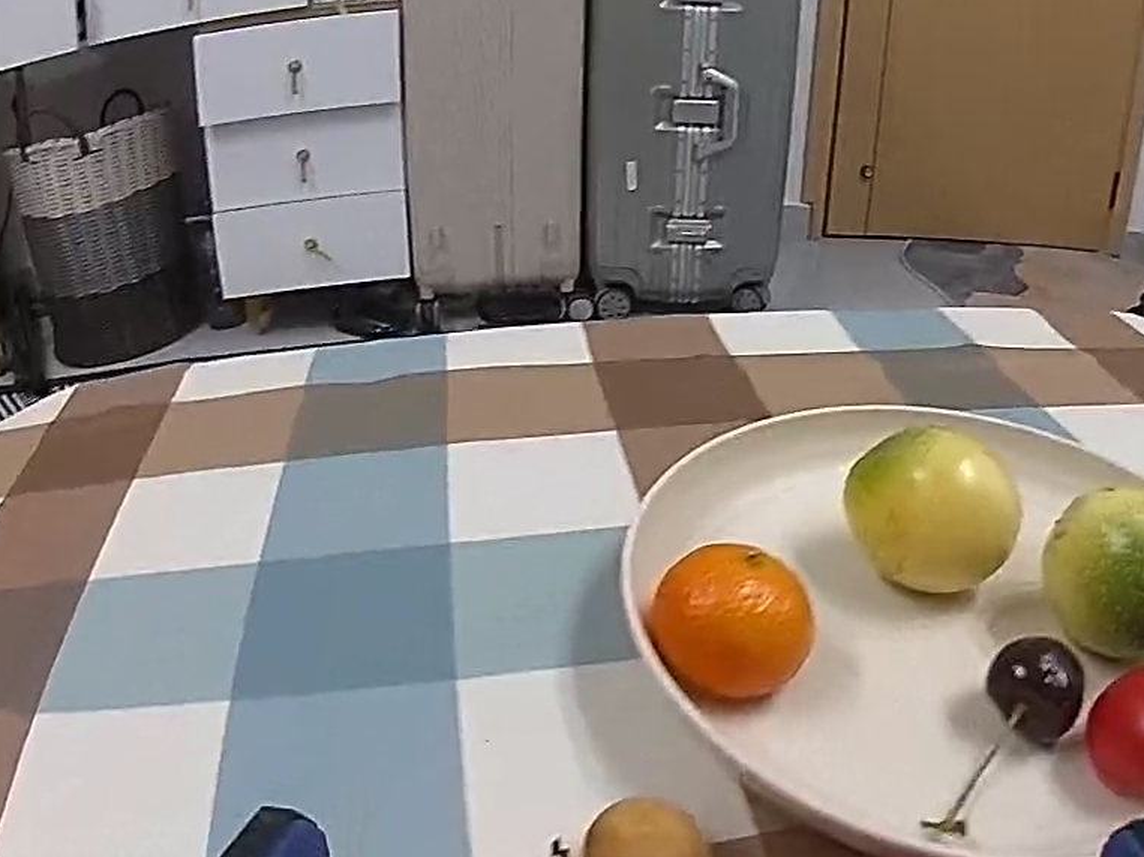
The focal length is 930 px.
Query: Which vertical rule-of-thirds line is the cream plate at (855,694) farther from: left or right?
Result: left
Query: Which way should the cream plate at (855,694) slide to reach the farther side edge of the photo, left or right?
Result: left
